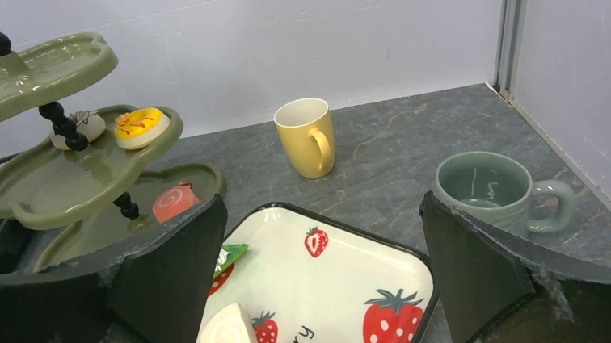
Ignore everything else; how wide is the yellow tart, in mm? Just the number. 65
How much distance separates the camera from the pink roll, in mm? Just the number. 490
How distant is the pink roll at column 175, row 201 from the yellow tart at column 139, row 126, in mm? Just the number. 119
